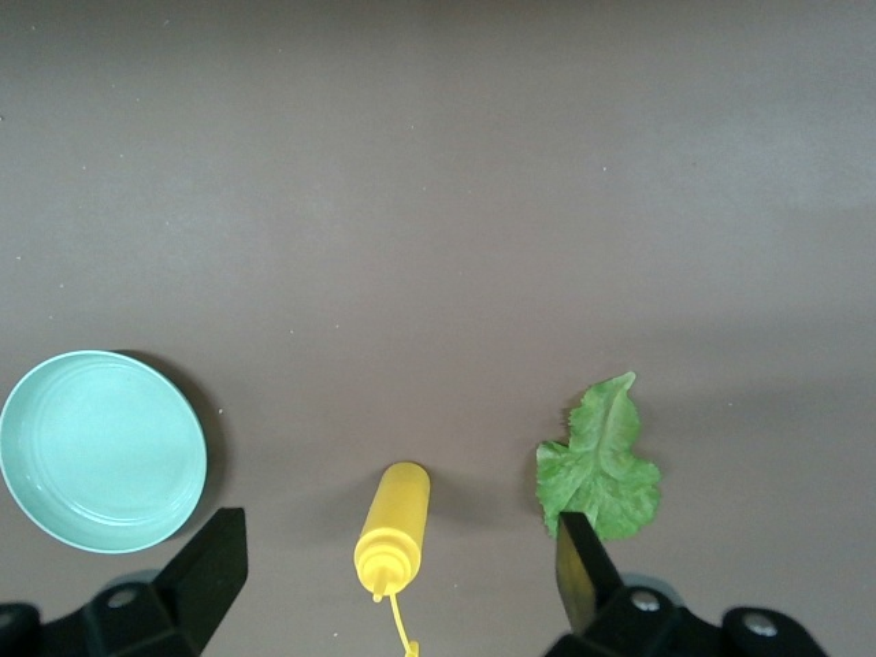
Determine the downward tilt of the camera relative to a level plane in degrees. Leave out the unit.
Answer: 82
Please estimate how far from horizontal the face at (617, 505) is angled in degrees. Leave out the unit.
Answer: 5
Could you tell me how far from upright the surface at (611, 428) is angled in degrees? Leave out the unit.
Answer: 69
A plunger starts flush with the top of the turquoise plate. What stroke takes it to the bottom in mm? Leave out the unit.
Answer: 19
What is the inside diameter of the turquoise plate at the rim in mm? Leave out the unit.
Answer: 189
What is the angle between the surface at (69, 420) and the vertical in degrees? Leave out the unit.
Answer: 88
